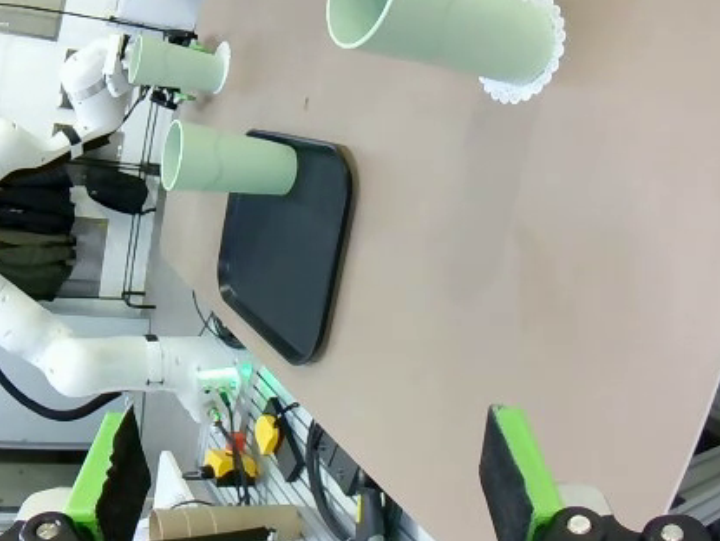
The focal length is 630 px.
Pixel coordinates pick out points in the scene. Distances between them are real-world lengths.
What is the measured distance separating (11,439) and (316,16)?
445.5 cm

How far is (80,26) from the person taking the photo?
3.883m

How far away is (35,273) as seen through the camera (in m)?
3.903

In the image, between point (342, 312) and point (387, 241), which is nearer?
point (387, 241)

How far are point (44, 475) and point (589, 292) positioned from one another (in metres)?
5.984

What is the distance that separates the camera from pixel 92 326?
421.7 cm

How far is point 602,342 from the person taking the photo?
406 millimetres

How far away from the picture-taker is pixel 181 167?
2.294 feet

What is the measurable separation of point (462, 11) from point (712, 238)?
0.215 meters

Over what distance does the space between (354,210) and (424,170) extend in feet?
0.399

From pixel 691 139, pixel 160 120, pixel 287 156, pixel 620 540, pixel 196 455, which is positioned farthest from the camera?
pixel 160 120

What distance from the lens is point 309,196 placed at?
75.5 cm

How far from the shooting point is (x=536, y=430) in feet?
1.472

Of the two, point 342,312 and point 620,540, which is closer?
point 620,540

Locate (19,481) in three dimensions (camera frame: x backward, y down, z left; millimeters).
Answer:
(-5019, 1997, 3101)

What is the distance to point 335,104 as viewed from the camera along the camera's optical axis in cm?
72.3

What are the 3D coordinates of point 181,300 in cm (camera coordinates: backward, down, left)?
(-383.8, 19.6, 111.6)

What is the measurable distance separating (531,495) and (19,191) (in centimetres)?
427.4

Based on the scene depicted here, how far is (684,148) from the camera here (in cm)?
35.8

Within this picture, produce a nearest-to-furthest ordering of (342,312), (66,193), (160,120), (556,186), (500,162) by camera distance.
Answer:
(556,186) < (500,162) < (342,312) < (66,193) < (160,120)

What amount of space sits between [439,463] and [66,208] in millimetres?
4006

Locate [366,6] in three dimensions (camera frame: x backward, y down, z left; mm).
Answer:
(-437, -194, -8)

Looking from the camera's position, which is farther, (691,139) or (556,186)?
(556,186)
